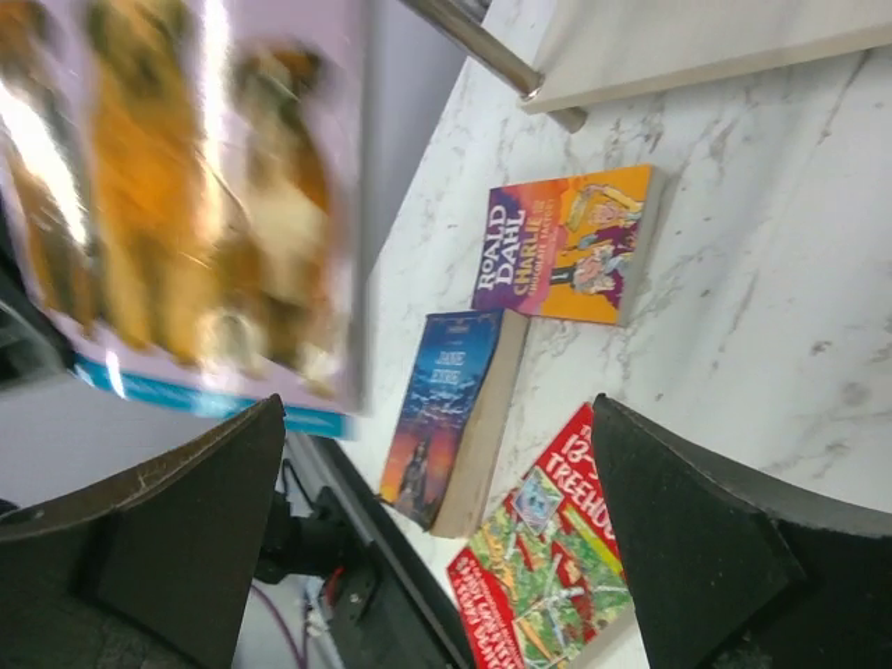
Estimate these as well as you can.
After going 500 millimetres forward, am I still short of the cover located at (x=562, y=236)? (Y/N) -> N.
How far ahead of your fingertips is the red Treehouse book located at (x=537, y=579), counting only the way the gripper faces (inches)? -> 1.5 inches.
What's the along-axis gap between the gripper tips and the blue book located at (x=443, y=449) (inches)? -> 6.4 inches.
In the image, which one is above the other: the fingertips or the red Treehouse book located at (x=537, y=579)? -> The fingertips.
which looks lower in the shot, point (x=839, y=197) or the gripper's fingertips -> The gripper's fingertips.
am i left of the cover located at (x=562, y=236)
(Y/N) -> Y.
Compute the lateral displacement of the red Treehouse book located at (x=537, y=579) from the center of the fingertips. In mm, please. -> Right 69 millimetres.
